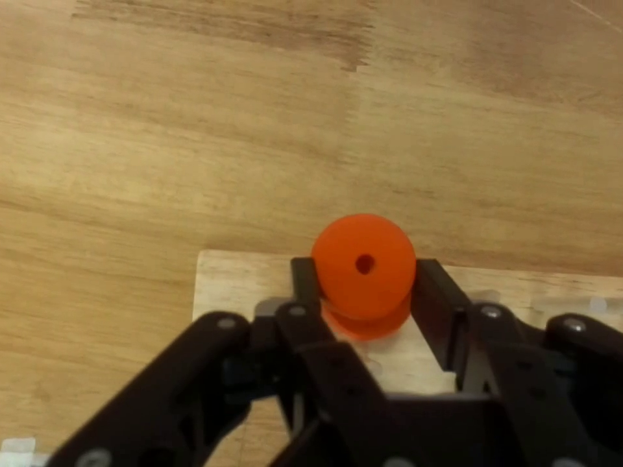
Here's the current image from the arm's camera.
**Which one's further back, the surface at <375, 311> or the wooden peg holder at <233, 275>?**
the wooden peg holder at <233, 275>

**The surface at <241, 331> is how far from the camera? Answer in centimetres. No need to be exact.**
roughly 11 cm

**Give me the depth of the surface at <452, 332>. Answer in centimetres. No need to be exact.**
roughly 14 cm

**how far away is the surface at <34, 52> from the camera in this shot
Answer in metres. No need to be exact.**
roughly 0.20 m

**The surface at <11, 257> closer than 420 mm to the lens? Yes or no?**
yes

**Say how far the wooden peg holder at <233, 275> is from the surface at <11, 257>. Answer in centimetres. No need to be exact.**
roughly 9 cm

